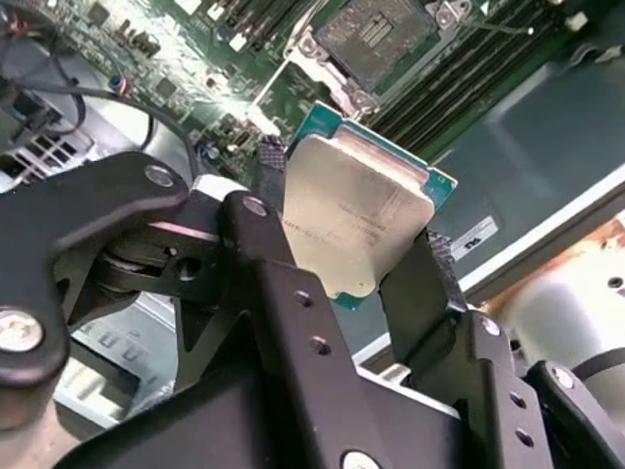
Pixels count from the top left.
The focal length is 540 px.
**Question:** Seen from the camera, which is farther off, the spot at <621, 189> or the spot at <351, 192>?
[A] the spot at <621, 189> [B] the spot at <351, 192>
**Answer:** A

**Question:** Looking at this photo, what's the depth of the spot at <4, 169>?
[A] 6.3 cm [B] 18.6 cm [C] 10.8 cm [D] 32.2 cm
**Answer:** D

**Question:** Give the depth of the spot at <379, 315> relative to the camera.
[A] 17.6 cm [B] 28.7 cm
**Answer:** B

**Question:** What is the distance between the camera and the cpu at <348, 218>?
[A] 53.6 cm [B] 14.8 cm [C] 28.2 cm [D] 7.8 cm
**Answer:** B

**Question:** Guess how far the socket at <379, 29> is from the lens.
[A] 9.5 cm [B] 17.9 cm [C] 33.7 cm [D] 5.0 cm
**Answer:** C

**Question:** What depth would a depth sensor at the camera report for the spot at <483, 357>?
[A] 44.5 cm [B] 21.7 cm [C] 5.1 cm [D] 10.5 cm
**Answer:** D

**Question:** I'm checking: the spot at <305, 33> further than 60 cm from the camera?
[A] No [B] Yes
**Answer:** A

